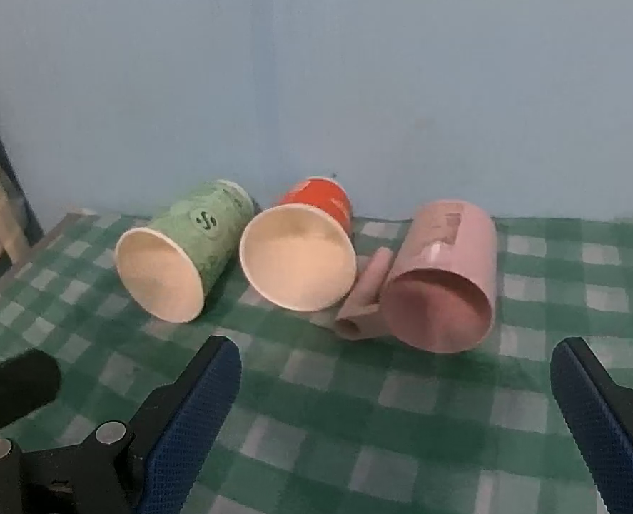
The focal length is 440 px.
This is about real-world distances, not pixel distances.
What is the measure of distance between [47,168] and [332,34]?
1.531ft

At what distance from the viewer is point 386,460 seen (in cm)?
22.6

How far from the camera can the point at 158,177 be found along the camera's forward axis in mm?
486

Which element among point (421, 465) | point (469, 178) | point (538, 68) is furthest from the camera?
point (469, 178)

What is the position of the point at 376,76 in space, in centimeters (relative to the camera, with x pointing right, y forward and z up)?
(4.7, 34.6, 15.1)

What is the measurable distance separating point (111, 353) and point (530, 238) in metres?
0.373

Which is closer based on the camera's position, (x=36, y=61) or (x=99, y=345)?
(x=99, y=345)

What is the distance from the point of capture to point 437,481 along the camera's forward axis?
209mm

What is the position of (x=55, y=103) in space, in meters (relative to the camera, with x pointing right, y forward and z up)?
(-0.349, 0.476, 0.186)

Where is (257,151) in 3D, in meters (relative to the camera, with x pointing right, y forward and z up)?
(-0.060, 0.426, 0.103)

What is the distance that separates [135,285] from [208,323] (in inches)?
2.92

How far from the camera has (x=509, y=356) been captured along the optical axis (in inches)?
10.47

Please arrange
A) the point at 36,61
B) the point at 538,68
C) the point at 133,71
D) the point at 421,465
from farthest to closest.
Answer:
the point at 36,61
the point at 133,71
the point at 538,68
the point at 421,465

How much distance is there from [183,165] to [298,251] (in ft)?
0.646

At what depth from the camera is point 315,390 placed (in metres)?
0.276

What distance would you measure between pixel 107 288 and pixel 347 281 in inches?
9.72

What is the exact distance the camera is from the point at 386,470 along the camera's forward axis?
0.726 ft

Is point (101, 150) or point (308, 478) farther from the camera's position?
point (101, 150)

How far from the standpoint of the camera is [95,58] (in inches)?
16.47

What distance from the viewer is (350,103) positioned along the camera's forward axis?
0.368 meters

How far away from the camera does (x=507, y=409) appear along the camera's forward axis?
0.235 metres

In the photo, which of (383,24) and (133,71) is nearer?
(383,24)

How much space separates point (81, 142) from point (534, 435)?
1.858ft
